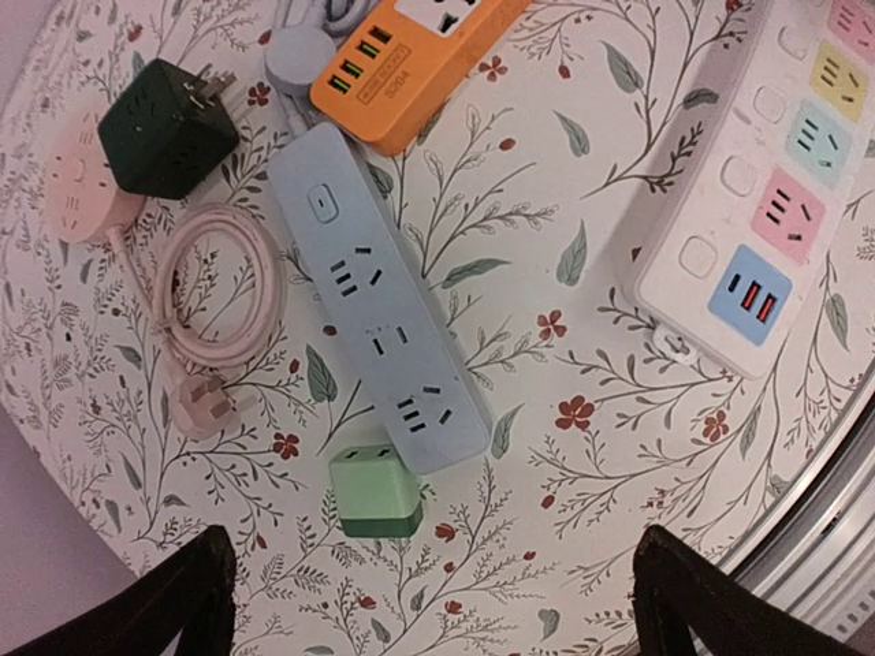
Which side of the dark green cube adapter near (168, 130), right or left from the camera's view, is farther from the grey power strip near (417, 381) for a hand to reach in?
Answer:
Left
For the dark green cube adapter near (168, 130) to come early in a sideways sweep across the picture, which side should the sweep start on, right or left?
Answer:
Left
